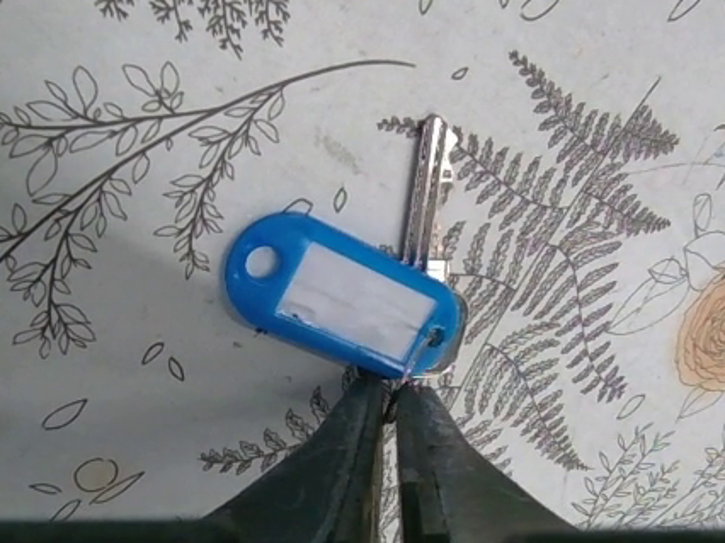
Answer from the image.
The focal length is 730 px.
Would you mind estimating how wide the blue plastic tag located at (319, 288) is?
2.2 centimeters
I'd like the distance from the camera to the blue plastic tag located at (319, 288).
13.2 centimeters
